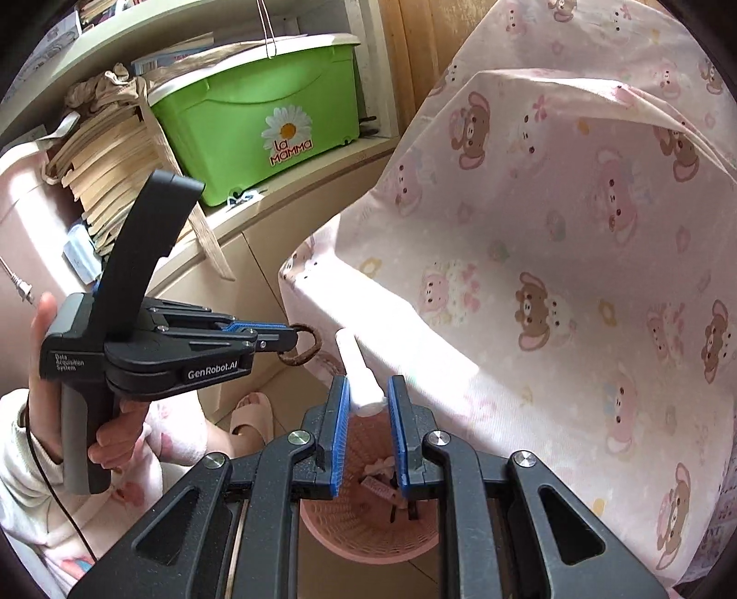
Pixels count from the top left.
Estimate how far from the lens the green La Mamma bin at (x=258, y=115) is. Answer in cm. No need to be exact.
approximately 39 centimeters
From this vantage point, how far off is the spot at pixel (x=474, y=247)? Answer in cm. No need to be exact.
approximately 30 centimeters
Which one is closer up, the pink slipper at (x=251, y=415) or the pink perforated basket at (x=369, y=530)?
the pink perforated basket
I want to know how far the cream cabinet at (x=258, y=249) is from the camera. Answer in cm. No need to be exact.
approximately 51 centimeters
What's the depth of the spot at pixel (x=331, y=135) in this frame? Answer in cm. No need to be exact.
approximately 53 centimeters
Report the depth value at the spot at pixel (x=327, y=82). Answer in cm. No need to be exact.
approximately 43 centimeters
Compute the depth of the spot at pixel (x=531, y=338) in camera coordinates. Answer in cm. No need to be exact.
approximately 22 centimeters
